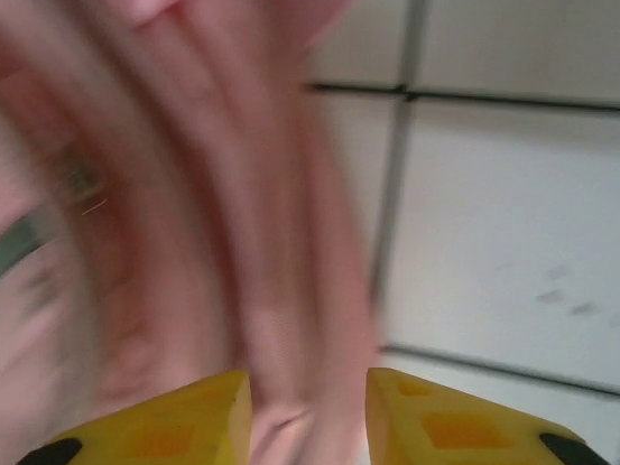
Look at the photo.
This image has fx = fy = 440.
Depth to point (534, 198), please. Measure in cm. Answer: 16.0 centimeters
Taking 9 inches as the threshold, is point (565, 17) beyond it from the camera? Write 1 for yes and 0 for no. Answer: 0
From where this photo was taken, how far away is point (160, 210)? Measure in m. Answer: 0.164 meters
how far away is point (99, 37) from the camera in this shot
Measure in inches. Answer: 6.2 inches
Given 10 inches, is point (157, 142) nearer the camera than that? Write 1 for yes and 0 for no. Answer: 1
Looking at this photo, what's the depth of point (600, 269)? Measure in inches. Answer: 6.3 inches
